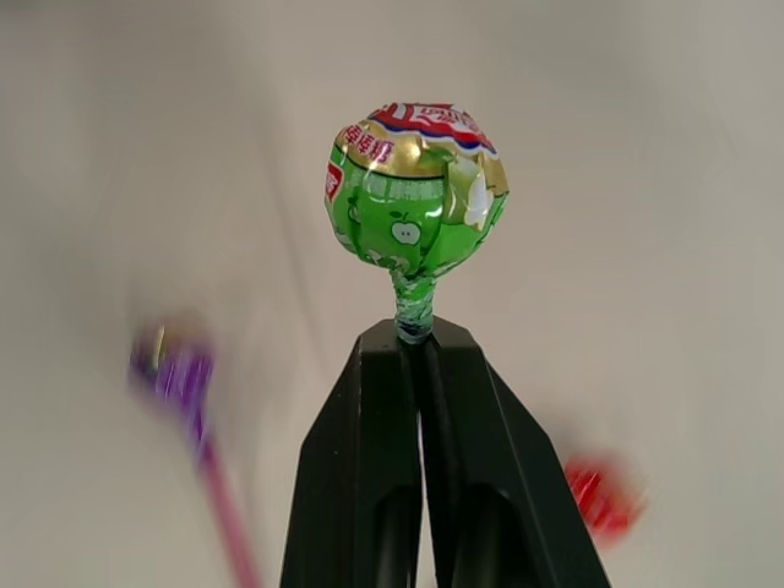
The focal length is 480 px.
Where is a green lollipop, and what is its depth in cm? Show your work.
Location: (418, 203)
Edges: (352, 253), (499, 158)
Size in the image = √((499 − 352)² + (253 − 158)²) = 175 px
Real size ≈ 2.8 cm
Depth = focal length × real size / size in the image = 480 × 2.8 / 175 = 7.7 cm
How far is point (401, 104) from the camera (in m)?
0.081
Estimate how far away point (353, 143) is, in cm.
7.6
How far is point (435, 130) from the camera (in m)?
0.076
